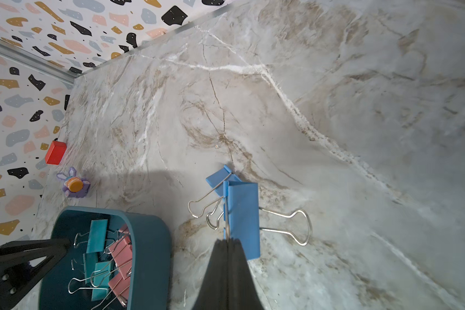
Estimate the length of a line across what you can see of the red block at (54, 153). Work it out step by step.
Real span ≈ 6.5 cm
Edges: (50, 163), (60, 142)
Span in pixels = √((60 − 50)² + (163 − 142)²) = 23 px
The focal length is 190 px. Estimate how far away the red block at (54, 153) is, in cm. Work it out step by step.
Depth = focal length × real span ÷ span in pixels = 190 × 6.5 ÷ 23 = 53.7 cm
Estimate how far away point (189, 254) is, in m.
0.242
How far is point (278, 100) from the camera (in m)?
0.222
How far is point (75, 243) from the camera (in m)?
0.340
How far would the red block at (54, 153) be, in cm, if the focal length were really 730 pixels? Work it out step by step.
Depth = focal length × real span ÷ span in pixels = 730 × 6.5 ÷ 23 = 206.3 cm
